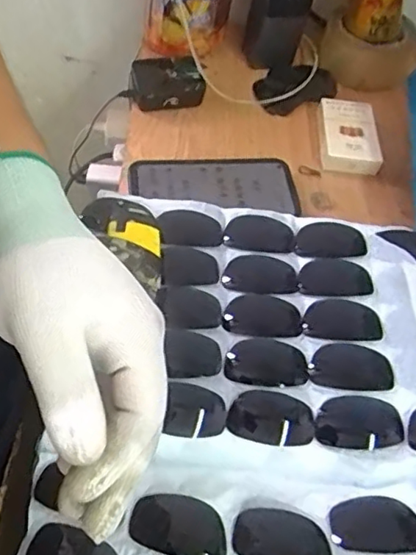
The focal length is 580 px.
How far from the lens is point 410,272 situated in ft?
1.525

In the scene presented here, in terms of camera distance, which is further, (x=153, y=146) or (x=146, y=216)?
(x=153, y=146)

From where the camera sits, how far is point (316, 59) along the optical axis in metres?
0.685

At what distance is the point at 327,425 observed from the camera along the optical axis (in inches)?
16.90

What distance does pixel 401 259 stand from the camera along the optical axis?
1.543 ft

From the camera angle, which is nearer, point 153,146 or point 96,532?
point 96,532

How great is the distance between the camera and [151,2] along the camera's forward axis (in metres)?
0.623

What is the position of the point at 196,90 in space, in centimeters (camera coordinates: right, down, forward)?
(-1.4, -21.1, 64.0)

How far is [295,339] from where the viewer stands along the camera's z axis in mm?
422

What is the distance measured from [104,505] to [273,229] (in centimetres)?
27.9

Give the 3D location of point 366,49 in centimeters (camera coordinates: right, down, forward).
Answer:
(17.8, -26.1, 66.8)

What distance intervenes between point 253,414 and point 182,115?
36.0 centimetres

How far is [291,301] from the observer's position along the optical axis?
1.442 ft

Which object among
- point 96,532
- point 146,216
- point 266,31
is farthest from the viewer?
point 266,31

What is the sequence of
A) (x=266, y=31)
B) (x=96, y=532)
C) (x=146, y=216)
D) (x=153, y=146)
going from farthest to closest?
(x=266, y=31)
(x=153, y=146)
(x=146, y=216)
(x=96, y=532)

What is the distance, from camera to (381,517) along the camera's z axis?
1.233 ft

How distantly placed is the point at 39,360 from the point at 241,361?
0.752ft

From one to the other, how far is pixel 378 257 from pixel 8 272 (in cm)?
31.9

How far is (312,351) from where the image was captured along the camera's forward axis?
1.397 feet

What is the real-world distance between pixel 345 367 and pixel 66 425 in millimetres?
261

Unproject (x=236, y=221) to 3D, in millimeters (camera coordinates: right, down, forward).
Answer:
(21, -47, 482)

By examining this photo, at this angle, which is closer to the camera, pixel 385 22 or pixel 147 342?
pixel 147 342
